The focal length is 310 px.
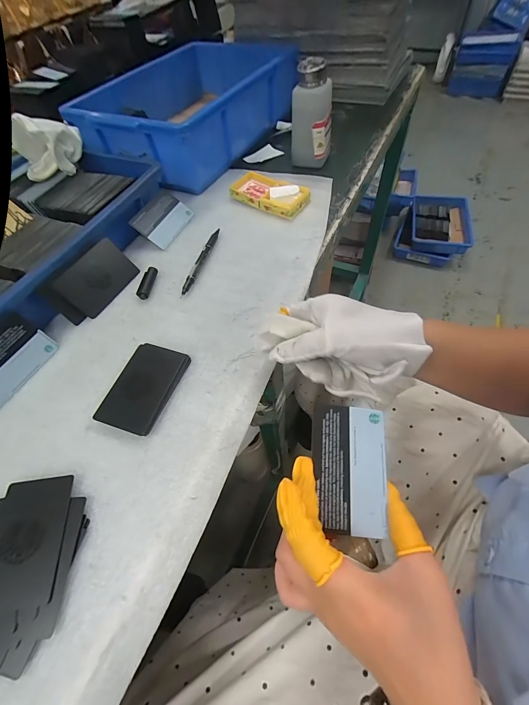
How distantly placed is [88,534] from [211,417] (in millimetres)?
128

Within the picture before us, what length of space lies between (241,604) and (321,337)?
0.489 metres

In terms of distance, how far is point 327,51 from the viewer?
0.563 metres

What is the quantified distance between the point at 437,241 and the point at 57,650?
59.89 inches

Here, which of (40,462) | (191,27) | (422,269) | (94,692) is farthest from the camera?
(422,269)

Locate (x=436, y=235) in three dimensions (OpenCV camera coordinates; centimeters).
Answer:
(74.2, -50.4, 134.4)

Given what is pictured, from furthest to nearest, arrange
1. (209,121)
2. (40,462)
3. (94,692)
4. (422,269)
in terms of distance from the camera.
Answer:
(422,269)
(209,121)
(40,462)
(94,692)

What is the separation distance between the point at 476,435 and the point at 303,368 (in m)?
0.266

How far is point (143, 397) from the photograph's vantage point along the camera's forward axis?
287mm

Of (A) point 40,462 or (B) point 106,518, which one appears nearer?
(B) point 106,518

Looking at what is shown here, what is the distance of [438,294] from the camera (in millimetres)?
1315

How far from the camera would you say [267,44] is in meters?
0.557

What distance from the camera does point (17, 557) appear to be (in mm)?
228

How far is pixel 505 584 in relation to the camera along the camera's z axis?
0.682 feet

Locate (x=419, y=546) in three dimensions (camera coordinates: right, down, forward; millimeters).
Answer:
(94, 117, 189)

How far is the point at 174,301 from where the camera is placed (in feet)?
1.190

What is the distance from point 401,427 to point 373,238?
2.925 ft

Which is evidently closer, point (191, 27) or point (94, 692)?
point (94, 692)

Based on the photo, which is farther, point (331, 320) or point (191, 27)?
point (191, 27)

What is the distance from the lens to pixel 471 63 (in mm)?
1884

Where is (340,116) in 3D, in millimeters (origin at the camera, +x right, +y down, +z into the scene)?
(146, -452, 597)

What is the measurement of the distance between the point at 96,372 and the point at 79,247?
0.145m

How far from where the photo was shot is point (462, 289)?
4.248 ft
